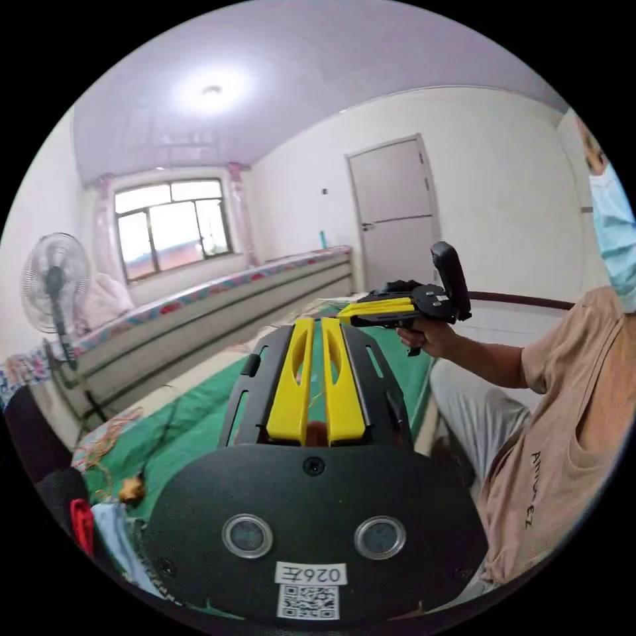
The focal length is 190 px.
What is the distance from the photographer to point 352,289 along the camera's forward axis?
3.301 metres

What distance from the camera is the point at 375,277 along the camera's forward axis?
2.979 meters

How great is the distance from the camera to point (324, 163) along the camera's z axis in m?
2.543

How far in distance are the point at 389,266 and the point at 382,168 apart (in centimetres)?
156.3

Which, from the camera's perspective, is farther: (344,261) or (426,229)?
(344,261)

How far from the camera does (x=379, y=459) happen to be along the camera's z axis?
0.048 m

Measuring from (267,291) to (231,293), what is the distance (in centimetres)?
42.1

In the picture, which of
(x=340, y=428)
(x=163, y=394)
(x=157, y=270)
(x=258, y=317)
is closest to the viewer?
(x=340, y=428)

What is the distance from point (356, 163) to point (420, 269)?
6.471ft

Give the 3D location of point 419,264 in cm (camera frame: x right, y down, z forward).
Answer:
(147.8, -89.9, 247.2)

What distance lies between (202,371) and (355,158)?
3.419m

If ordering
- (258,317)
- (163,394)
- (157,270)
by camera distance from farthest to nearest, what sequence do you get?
(157,270) > (258,317) > (163,394)

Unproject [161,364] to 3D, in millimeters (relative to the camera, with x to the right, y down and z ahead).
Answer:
(-1260, 314, 1127)

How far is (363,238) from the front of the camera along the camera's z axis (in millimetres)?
2809

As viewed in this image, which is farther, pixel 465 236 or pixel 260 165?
pixel 260 165

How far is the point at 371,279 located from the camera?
3022 millimetres

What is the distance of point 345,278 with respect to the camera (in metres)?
3.109

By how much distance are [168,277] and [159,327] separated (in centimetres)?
252.0

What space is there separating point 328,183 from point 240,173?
7.700 feet

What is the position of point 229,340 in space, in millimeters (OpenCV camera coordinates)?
(-852, 148, 1615)

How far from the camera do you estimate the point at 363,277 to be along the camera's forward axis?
3.072 m

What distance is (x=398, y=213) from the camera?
232.9 centimetres
